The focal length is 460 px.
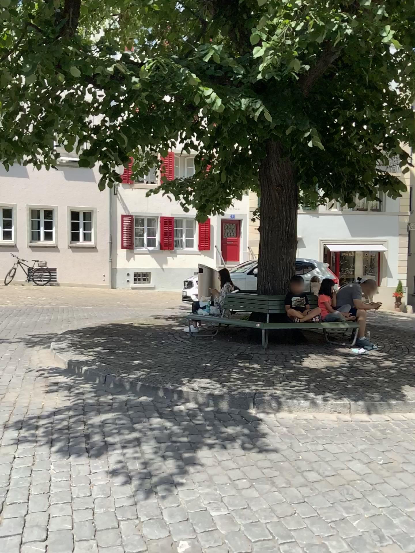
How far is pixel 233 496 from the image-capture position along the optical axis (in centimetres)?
271

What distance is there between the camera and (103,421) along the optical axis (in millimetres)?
3818

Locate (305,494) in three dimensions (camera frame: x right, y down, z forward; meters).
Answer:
(0.57, 1.31, 2.74)

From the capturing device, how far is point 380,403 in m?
4.15

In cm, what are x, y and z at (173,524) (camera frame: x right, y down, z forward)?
(-19, 132, 243)

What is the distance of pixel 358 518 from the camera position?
2.53 metres

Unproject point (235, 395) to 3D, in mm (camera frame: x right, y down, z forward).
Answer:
(264, 1170, 4477)

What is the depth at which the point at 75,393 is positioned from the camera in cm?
452

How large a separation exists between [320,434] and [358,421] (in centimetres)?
44

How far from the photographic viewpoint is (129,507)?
2.57m

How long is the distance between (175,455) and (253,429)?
759 millimetres

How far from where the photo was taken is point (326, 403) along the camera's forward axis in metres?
4.23

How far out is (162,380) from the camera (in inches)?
194

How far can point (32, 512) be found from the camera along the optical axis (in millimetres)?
2523
